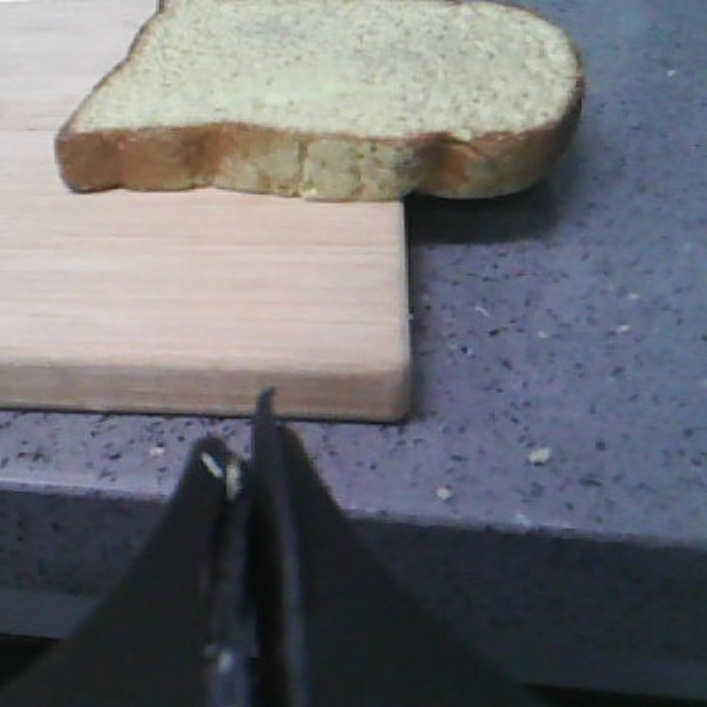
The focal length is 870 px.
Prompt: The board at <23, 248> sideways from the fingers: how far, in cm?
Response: 5.9 centimeters to the left

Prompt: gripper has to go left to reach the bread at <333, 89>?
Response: No

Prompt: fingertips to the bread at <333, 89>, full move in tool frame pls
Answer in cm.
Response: 2.5 centimeters to the right, then 2.9 centimeters up, then 15.7 centimeters forward

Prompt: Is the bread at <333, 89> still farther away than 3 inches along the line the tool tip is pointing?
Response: Yes

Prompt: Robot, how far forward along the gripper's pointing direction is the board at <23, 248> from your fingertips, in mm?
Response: ~118 millimeters

